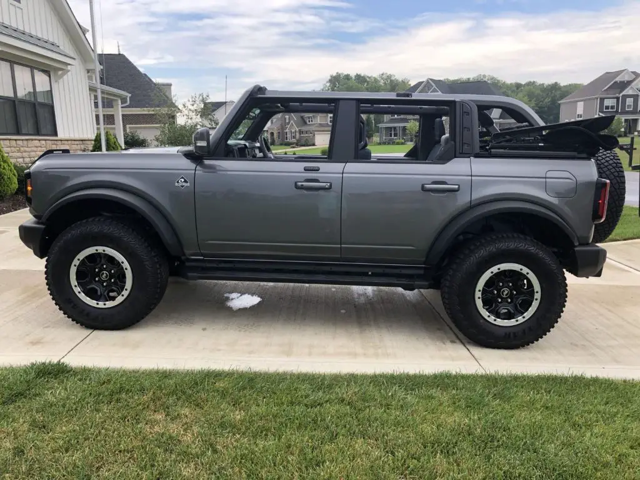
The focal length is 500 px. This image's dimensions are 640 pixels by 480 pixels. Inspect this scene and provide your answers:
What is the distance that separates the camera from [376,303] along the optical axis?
497cm

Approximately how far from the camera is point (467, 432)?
2.71m

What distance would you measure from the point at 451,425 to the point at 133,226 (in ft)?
9.29

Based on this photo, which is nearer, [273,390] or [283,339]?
[273,390]

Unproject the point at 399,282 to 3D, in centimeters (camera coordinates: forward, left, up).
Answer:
(394, -62, -33)

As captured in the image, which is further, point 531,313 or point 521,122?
point 521,122

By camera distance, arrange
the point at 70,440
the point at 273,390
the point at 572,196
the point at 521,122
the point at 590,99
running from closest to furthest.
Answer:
the point at 70,440
the point at 273,390
the point at 572,196
the point at 521,122
the point at 590,99

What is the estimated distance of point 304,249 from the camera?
396 cm

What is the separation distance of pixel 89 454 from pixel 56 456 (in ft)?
0.49

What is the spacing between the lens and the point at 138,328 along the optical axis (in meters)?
4.17

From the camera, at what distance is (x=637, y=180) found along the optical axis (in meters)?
17.2

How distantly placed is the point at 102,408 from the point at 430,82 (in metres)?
33.5

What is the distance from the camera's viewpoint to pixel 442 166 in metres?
3.80

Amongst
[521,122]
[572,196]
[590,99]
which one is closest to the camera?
[572,196]

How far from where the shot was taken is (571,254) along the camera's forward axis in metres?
3.84

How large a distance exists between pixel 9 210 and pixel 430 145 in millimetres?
8823

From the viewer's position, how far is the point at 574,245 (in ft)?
12.5

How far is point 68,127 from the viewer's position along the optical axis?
15.7m

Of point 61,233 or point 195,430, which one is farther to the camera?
point 61,233

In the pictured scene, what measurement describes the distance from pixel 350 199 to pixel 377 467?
77.7 inches

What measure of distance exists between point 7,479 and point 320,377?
1747 mm

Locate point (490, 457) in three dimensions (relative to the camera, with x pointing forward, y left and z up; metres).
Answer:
(2.50, -0.85, -1.08)

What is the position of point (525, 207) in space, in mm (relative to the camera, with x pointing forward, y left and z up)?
(3691, -1503, 240)
